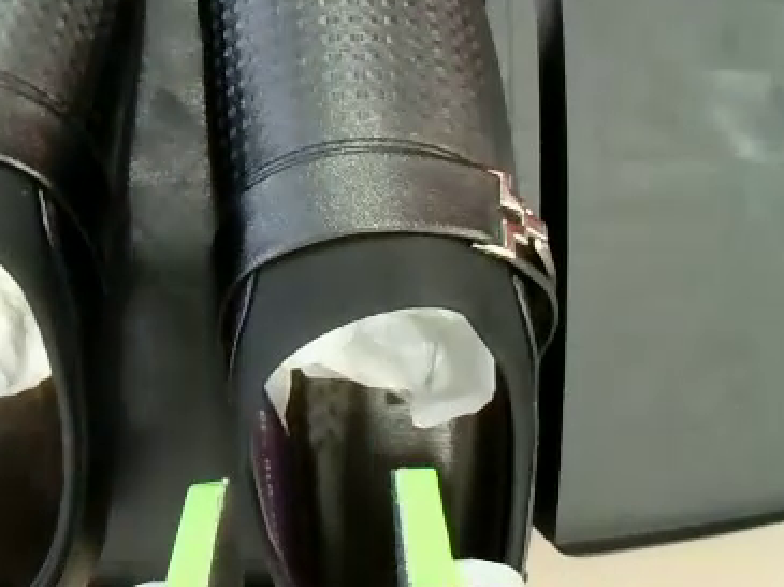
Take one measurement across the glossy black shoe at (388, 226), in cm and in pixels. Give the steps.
True span ≈ 7.2 cm
Edges: (218, 245), (526, 212)
Span in pixels = √((526 - 218)² + (245 - 212)²) = 310 px
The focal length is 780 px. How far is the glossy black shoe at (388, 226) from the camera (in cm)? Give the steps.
Depth = focal length × true span / span in pixels = 780 × 7.2 / 310 = 18.1 cm
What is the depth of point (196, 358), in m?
0.26
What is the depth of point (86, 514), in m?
0.18
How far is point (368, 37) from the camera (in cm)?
18.3
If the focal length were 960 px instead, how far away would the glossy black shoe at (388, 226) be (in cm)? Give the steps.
Depth = focal length × true span / span in pixels = 960 × 7.2 / 310 = 22.3 cm
